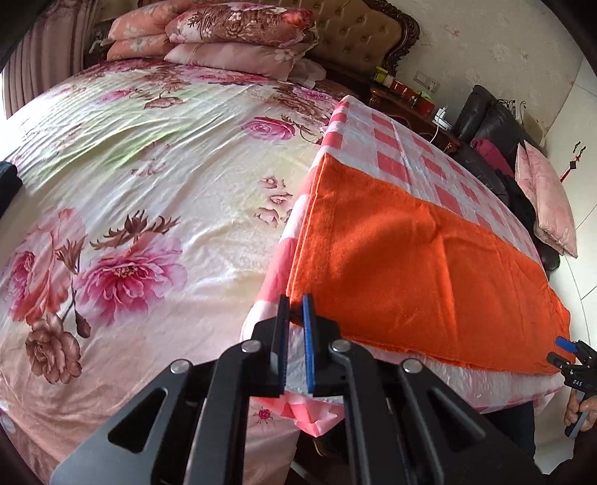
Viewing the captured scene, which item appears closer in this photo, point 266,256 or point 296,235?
point 296,235

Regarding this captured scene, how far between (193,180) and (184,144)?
0.374 feet

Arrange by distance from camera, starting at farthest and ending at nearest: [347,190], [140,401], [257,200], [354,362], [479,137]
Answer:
1. [479,137]
2. [257,200]
3. [347,190]
4. [354,362]
5. [140,401]

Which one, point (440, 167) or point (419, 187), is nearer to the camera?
point (419, 187)

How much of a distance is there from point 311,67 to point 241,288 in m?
1.235

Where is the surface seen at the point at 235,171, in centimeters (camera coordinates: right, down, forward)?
(-11.0, -13.3, 38.8)

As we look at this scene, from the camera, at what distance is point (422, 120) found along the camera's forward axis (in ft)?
2.982

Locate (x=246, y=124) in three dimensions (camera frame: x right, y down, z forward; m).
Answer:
(-0.121, -0.292, 0.492)

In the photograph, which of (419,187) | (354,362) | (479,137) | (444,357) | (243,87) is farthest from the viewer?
(479,137)

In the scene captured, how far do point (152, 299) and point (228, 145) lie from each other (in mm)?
335

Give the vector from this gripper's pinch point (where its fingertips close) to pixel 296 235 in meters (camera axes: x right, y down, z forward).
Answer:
(0.000, -0.043, 0.048)

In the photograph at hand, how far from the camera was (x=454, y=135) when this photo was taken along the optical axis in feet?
3.204

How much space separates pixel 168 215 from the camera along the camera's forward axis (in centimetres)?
29.4

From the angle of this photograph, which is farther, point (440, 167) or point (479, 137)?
point (479, 137)

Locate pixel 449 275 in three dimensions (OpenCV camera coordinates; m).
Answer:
(0.151, 0.029, 0.192)

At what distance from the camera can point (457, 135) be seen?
103.2cm

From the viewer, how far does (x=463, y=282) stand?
19.4cm

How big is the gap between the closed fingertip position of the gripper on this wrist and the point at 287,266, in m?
0.037

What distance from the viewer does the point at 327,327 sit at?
0.093 meters

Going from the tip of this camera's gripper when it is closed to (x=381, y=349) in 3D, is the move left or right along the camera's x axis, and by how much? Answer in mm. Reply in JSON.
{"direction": "right", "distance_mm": 56}

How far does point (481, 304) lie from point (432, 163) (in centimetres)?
32.6

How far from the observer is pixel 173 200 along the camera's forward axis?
311 millimetres

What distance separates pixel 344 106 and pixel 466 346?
476mm

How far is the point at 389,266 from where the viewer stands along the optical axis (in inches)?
6.88

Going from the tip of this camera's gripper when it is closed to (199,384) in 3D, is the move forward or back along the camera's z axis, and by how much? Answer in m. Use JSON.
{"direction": "back", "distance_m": 0.069}

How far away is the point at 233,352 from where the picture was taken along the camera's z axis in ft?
0.234

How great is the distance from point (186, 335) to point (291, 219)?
16.8cm
